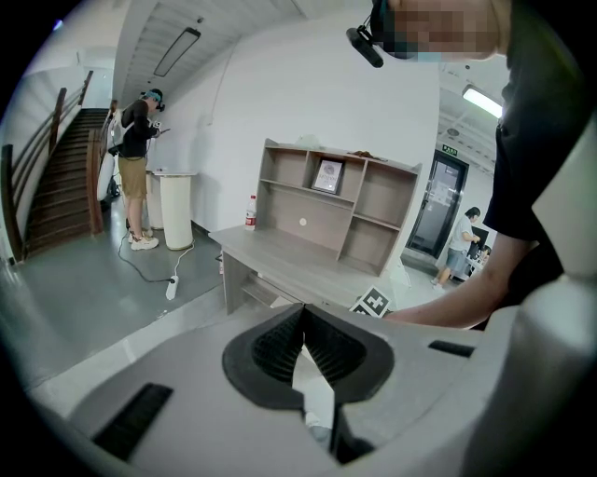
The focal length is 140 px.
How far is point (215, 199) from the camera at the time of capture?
50.92 inches

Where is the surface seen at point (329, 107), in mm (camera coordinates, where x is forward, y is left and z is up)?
(662, -182, 774)

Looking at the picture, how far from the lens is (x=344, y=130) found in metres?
0.677

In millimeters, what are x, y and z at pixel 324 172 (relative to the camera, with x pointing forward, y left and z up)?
(766, -142, 364)

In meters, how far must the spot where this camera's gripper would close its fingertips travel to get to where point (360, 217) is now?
0.634

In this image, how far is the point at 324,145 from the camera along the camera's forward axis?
751 millimetres

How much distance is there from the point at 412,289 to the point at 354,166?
2511 mm

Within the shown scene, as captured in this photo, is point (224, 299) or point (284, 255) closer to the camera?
point (284, 255)

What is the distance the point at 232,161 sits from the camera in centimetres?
106.9

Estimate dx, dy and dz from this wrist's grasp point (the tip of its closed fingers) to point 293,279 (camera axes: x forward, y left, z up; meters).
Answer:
(0.432, 0.032, -0.122)

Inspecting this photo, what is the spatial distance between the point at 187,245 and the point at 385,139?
71.70 inches

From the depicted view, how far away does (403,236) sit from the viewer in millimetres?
692

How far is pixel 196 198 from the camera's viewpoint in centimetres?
145.1

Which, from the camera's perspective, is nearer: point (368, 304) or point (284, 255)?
point (368, 304)

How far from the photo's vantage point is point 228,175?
1132mm

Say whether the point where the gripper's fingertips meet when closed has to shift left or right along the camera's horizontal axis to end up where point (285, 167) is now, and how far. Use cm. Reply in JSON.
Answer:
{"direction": "left", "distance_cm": 9.9}

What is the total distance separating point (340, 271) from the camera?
0.664 m

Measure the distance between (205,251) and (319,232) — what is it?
44.64 inches

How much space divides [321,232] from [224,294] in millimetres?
877

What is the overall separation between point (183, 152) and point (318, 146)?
189.7 centimetres

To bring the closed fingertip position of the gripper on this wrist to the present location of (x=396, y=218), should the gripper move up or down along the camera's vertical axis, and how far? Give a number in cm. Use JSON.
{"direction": "up", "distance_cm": 14.8}

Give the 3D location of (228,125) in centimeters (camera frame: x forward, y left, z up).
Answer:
(99.6, 64.5, 100.2)

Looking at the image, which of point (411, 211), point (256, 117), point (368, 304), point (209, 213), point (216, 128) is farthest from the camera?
point (209, 213)

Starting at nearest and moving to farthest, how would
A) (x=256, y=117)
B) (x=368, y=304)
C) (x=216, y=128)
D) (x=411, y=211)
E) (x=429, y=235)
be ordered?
(x=368, y=304) < (x=411, y=211) < (x=256, y=117) < (x=216, y=128) < (x=429, y=235)

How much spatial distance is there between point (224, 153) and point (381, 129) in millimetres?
1253

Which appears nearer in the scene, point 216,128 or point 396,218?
point 396,218

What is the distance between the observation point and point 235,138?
99.7 centimetres
